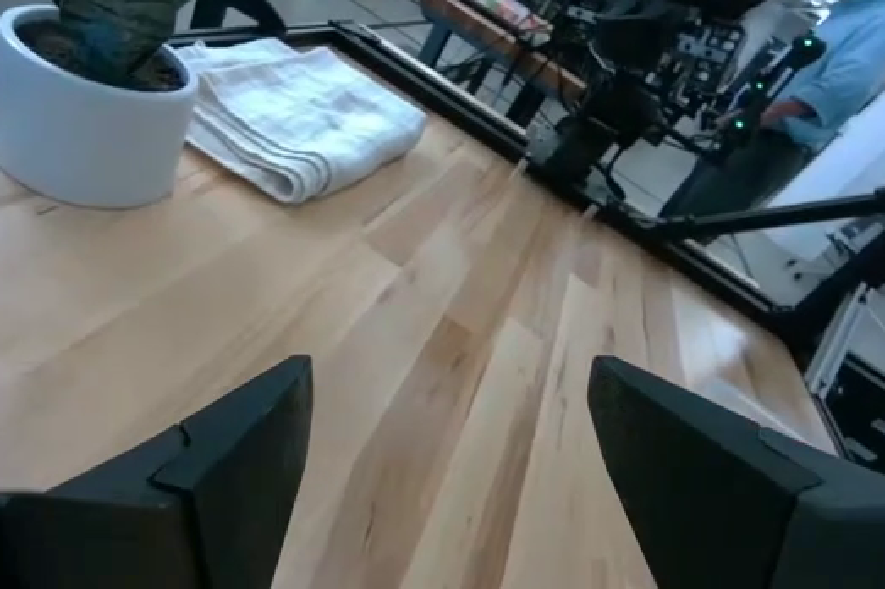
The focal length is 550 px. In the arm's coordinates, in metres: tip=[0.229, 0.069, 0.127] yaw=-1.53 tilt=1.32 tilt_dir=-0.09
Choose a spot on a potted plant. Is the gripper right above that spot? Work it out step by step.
Potted plant: at (95, 88)
Going straight down, the gripper lands: below the picture
Error right in the picture ~ -0.151 m
Error up in the picture ~ 0.196 m
Picture right, in the arm's axes = (cos(yaw), sin(yaw)) = (cos(-1.53), sin(-1.53)) = (0.041, -0.999)
Picture up, in the arm's axes = (-sin(yaw), cos(yaw)) = (0.999, 0.041)
Move = error right * picture right + error up * picture up = -0.151 * (0.041, -0.999) + 0.196 * (0.999, 0.041) = (0.190, 0.159) m
Goal = tip + move = (0.229, 0.069) + (0.190, 0.159) = (0.419, 0.228) m
Length of the move = sqrt(0.190**2 + 0.159**2) = 0.248 m
Lined up (within 0.02 m)? 0.248 >= 0.02, so no
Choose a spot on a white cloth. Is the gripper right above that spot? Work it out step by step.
White cloth: at (298, 122)
Going straight down, the gripper lands: below the picture
Error right in the picture ~ -0.063 m
Error up in the picture ~ 0.374 m
Picture right, in the arm's axes = (cos(yaw), sin(yaw)) = (cos(-1.53), sin(-1.53)) = (0.041, -0.999)
Picture up, in the arm's axes = (-sin(yaw), cos(yaw)) = (0.999, 0.041)
Move = error right * picture right + error up * picture up = -0.063 * (0.041, -0.999) + 0.374 * (0.999, 0.041) = (0.371, 0.078) m
Goal = tip + move = (0.229, 0.069) + (0.371, 0.078) = (0.600, 0.147) m
Length of the move = sqrt(0.371**2 + 0.078**2) = 0.379 m
Lined up (within 0.02 m)? 0.379 >= 0.02, so no
